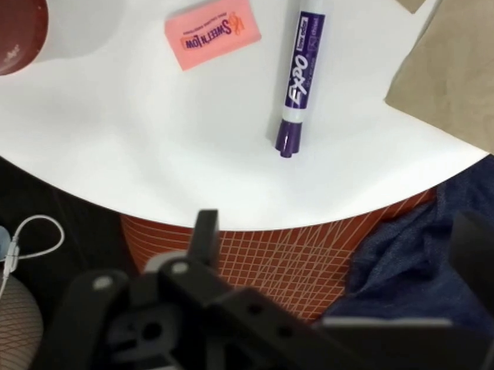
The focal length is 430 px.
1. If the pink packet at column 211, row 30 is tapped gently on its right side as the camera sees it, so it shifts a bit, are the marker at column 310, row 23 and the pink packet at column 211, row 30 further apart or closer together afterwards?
further apart
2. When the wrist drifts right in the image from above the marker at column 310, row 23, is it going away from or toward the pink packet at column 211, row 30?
away from
